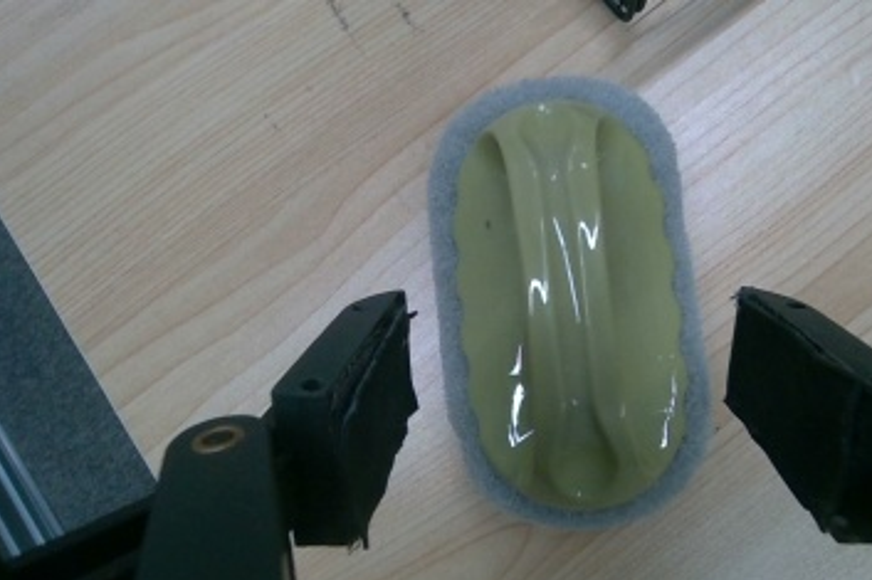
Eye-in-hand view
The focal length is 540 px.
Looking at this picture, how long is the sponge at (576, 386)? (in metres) close to 0.15 metres
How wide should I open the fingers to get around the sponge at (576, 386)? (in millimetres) That'd be about 82 millimetres.
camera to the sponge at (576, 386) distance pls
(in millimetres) About 139 millimetres.
